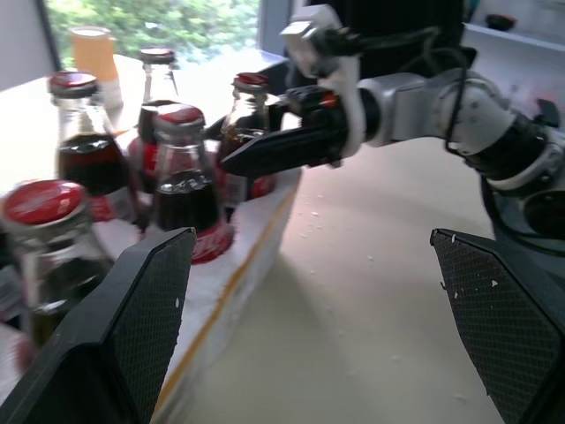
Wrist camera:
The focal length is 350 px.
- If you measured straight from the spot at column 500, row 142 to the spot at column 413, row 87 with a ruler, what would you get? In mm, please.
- About 90 millimeters
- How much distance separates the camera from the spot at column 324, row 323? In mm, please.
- About 304 millimeters
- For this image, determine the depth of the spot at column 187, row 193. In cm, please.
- About 21.1 centimeters
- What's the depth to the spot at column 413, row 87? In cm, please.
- About 28.1 centimeters
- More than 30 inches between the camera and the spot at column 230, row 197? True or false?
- False
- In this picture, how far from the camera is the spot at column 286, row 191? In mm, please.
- About 287 millimeters
